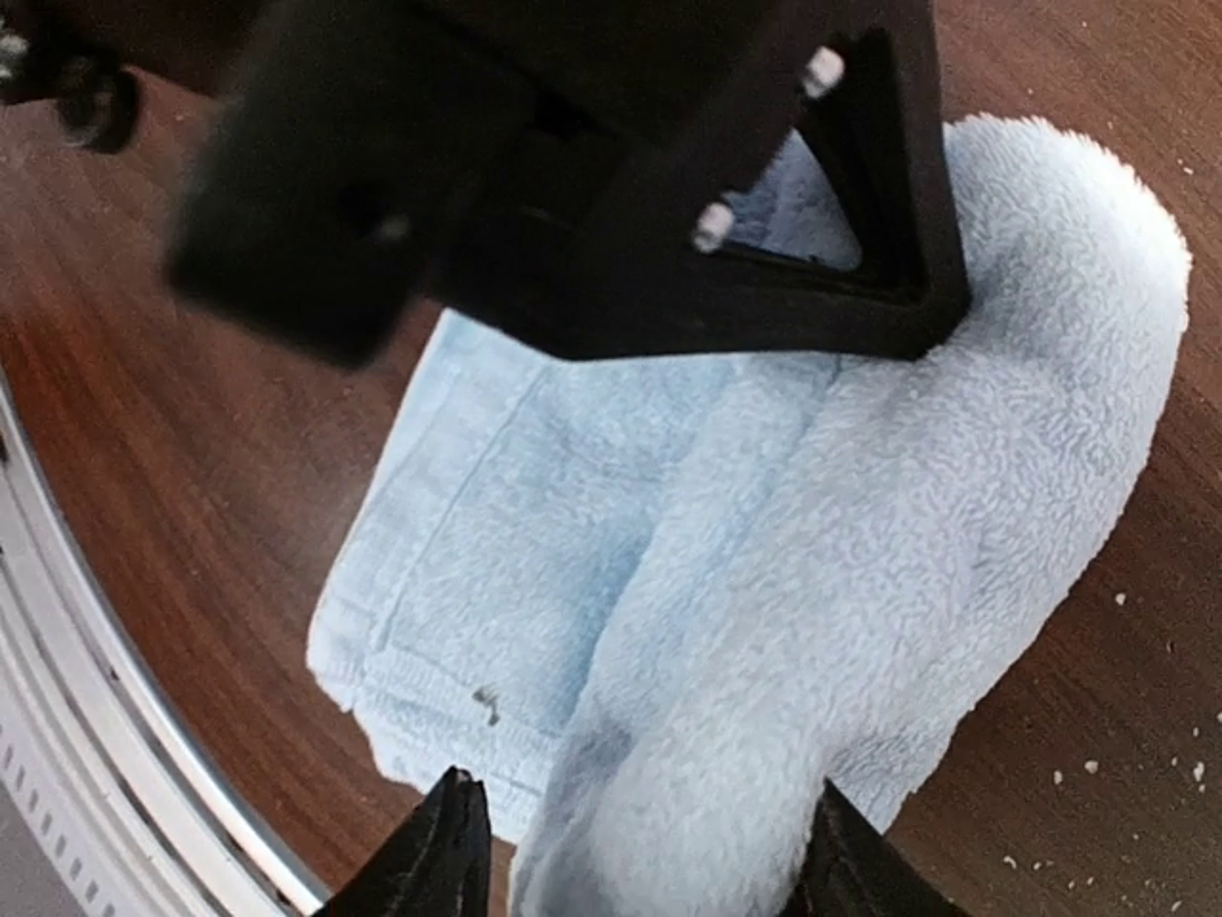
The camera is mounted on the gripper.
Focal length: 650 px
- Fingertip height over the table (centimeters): 4
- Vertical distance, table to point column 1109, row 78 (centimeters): 0
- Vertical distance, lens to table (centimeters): 14
